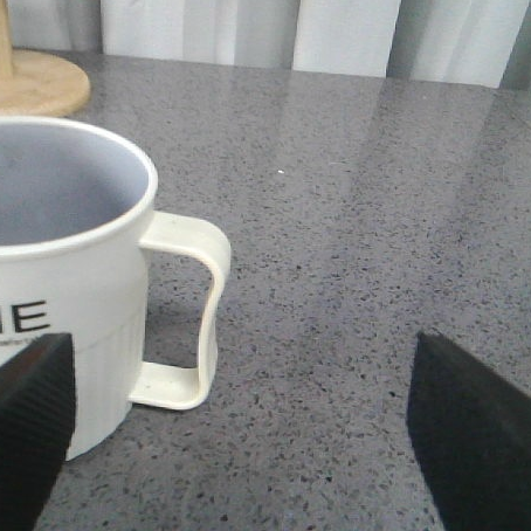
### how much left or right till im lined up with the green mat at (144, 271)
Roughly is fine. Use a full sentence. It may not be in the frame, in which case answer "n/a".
n/a

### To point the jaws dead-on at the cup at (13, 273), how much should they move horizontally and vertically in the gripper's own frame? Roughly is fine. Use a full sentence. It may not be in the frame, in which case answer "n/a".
Centering the claw on the cup at (13, 273) means moving it 61 mm to the left and 11 mm up.

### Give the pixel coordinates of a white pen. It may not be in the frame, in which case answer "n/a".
n/a

